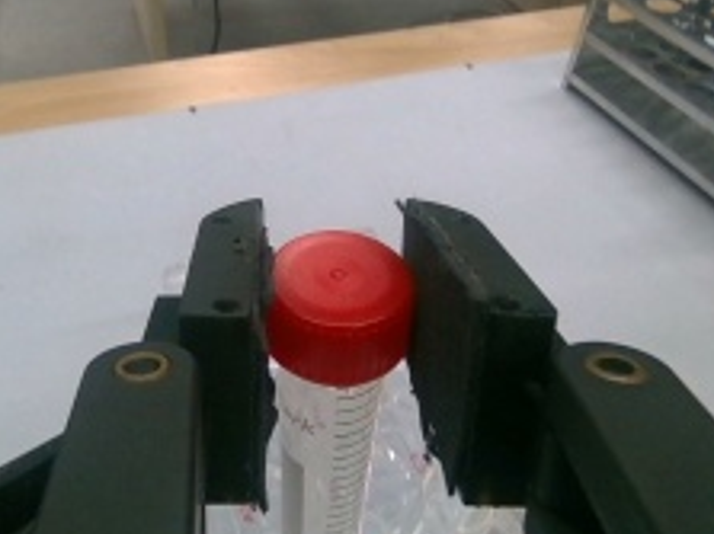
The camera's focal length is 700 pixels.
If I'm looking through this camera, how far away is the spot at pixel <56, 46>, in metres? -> It's 1.850 metres away.
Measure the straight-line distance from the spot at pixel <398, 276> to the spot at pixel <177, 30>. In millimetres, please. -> I'd say 2012 millimetres.
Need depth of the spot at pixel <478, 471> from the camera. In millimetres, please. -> Around 85 millimetres.
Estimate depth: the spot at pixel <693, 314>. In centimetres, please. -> Its depth is about 34.7 centimetres.
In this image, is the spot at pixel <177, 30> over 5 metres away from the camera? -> No.
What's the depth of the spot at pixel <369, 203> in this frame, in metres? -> It's roughly 0.383 metres from the lens.
